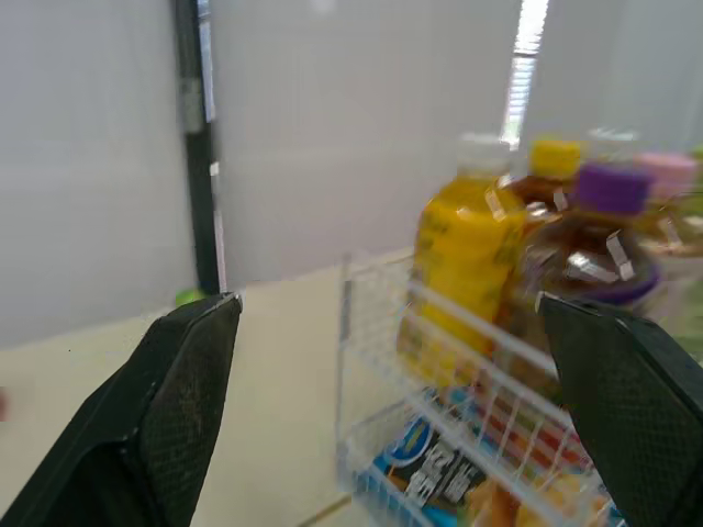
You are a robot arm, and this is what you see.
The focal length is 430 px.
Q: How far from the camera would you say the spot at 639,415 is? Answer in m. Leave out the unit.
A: 0.066
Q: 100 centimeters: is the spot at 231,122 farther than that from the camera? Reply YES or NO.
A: NO
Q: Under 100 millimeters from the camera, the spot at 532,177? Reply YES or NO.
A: NO
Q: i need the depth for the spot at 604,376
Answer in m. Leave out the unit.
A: 0.076
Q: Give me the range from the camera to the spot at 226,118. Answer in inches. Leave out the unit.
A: 27.1
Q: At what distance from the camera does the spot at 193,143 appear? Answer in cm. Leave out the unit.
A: 67.4
